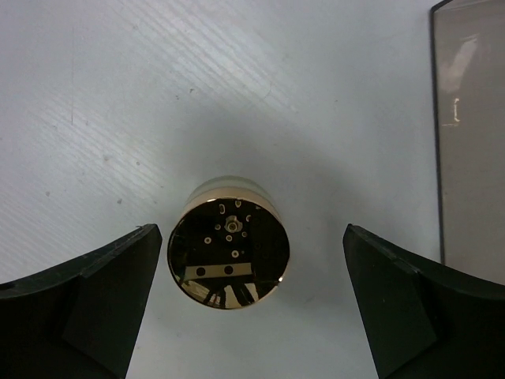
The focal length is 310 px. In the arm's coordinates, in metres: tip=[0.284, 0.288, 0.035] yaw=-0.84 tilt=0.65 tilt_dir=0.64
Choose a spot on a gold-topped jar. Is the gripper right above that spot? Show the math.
Gold-topped jar: at (230, 253)
Spot straight below the gripper: (249, 231)
Offset right in the image ≈ -0.010 m
Offset up in the image ≈ -0.006 m
Image right, in the arm's axes = (cos(yaw), sin(yaw)) = (cos(-0.84), sin(-0.84)) = (0.667, -0.745)
Image up, in the arm's axes = (-sin(yaw), cos(yaw)) = (0.745, 0.667)
Move = offset right · image right + offset up · image up = -0.010 · (0.667, -0.745) + (-0.006) · (0.745, 0.667) = (-0.011, 0.003) m
Goal = tip + move = (0.284, 0.288) + (-0.011, 0.003) = (0.273, 0.291) m
Length of the move = √((-0.011)² + 0.003²) = 0.011 m
Lined up (within 0.02 m)? 0.011 < 0.02, so yes
